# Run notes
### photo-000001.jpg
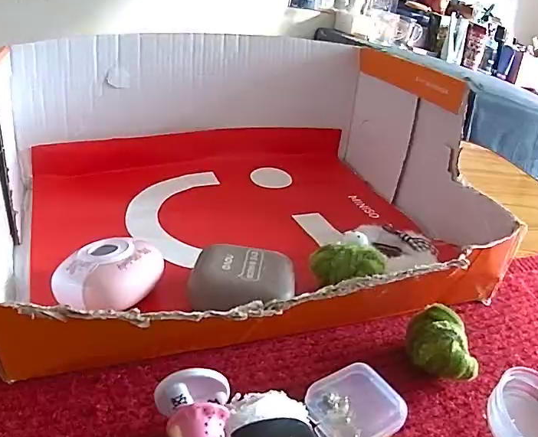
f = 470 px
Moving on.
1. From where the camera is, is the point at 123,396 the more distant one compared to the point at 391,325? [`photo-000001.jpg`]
no
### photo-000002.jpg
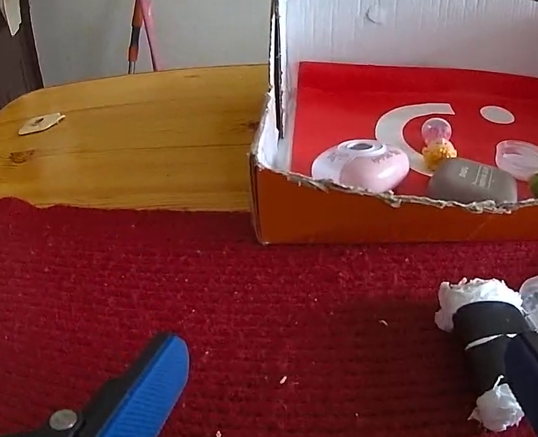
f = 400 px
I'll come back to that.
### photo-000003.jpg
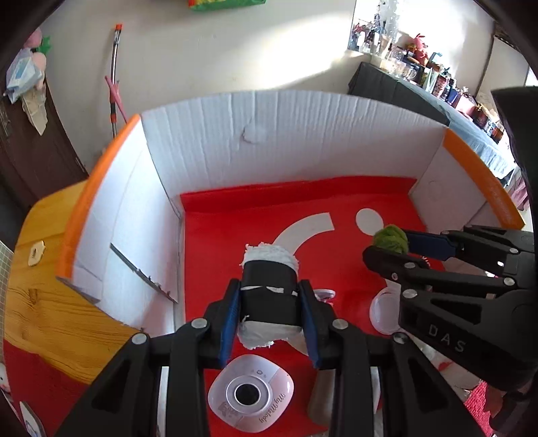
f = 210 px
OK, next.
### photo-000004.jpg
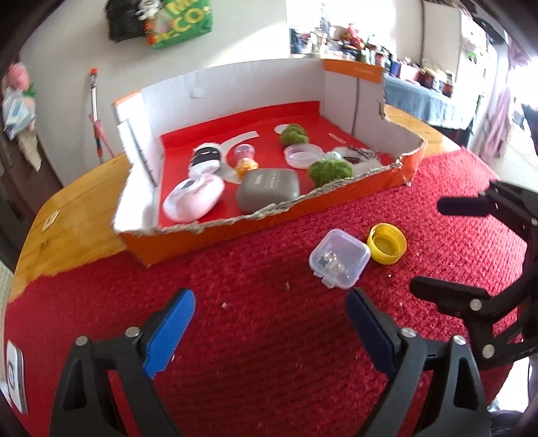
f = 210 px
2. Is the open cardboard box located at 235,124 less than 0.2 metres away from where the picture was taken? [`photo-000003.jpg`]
yes
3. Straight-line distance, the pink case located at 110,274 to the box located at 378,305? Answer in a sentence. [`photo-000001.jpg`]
My estimate is 0.122 metres.
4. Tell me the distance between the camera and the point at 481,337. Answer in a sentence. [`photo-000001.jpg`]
That's 0.238 metres.
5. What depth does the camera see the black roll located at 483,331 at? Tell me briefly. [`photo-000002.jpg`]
About 0.122 metres.
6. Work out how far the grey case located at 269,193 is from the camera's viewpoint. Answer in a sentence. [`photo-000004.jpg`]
It's 0.147 metres away.
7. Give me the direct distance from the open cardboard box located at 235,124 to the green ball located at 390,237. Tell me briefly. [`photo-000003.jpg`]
Around 0.137 metres, point to point.
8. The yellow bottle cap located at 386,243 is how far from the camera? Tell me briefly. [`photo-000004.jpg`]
About 0.139 metres.
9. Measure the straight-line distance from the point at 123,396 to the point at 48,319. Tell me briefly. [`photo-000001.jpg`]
approx 0.047 metres
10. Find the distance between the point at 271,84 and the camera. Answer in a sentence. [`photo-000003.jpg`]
The camera is 0.880 metres from the point at 271,84.
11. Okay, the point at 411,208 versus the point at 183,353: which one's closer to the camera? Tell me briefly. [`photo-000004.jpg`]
the point at 183,353
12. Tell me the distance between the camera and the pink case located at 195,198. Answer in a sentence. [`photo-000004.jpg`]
It's roughly 0.144 metres from the lens.
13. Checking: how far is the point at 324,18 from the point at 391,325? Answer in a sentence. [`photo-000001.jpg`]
The distance is about 1.333 metres.
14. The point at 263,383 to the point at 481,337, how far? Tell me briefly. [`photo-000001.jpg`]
About 0.133 metres apart.
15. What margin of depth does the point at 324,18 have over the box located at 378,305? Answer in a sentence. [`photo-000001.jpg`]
The point at 324,18 is farther by 1.157 metres.
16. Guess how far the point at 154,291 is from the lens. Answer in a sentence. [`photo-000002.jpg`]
It's about 0.179 metres away.
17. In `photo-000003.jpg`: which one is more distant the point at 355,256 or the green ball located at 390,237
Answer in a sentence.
My answer is the point at 355,256.
